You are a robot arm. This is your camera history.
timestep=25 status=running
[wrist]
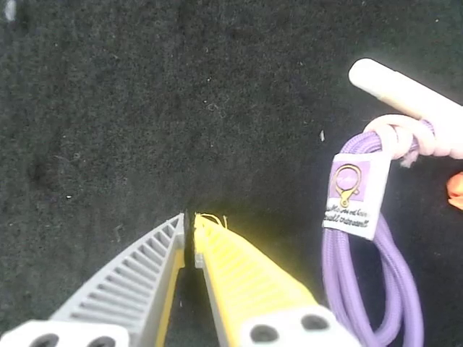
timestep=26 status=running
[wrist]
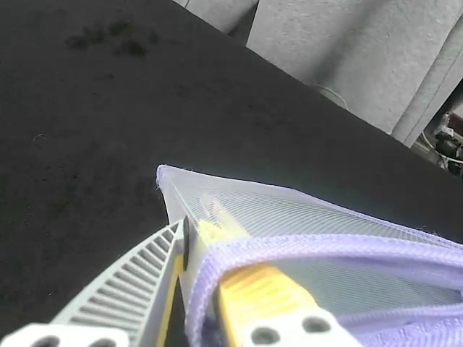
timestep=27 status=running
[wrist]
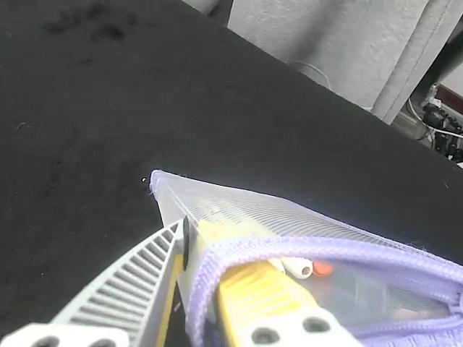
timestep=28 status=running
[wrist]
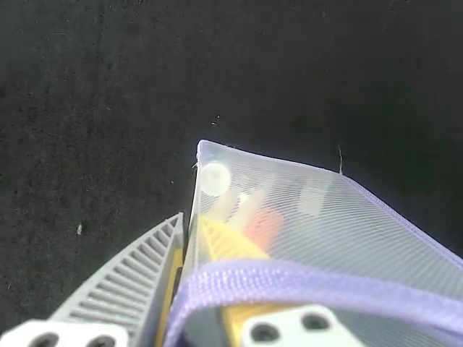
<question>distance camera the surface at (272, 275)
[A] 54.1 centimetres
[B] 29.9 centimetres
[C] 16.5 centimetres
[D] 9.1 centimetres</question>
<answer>[D]</answer>
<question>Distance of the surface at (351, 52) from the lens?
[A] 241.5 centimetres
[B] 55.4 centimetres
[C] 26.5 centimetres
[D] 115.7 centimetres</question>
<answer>[C]</answer>
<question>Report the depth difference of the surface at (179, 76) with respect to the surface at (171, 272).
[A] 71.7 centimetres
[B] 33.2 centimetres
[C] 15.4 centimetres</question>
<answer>[C]</answer>
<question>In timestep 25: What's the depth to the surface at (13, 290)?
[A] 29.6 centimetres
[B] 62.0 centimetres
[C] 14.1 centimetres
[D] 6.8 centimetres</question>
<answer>[C]</answer>
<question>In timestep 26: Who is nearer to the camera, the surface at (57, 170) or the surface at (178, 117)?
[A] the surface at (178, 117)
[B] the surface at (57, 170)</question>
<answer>[B]</answer>
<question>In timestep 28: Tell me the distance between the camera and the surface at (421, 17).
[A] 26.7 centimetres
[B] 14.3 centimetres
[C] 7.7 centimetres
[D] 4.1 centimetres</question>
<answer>[A]</answer>
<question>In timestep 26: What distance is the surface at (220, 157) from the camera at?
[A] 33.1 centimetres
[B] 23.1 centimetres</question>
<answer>[A]</answer>
